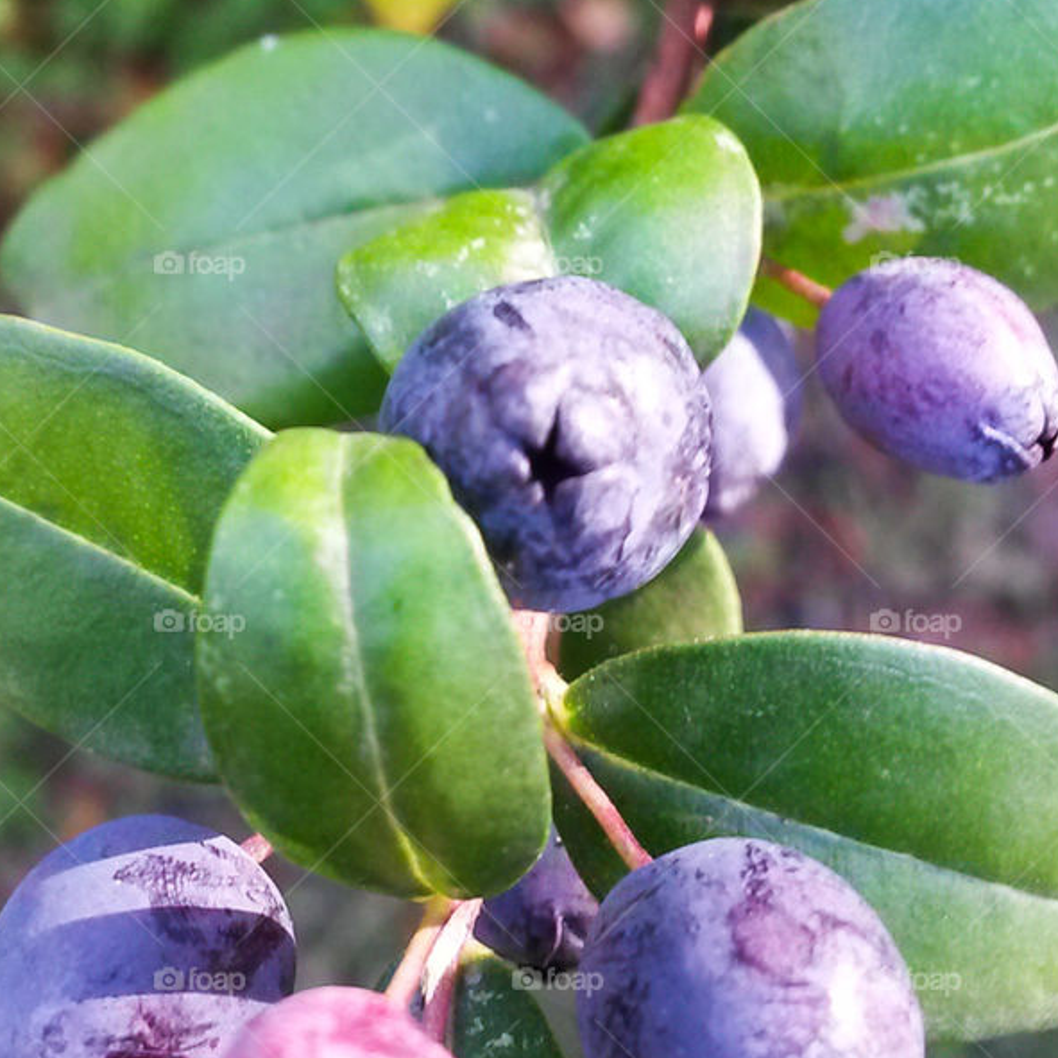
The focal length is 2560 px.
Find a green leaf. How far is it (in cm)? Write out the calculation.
Position in the image: (271, 206)
Edge pixels: (42, 317), (529, 88)
Apparent span = √((529 - 42)² + (317 - 88)²) = 538 px
Real span ≈ 2.0 cm
Distance = focal length × real span / apparent span = 2560 × 2.0 / 538 = 9.5 cm
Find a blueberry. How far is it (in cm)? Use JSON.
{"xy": [752, 1030], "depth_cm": 7.0}
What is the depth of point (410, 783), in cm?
7.2
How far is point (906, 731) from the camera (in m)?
0.081
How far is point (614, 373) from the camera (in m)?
0.072
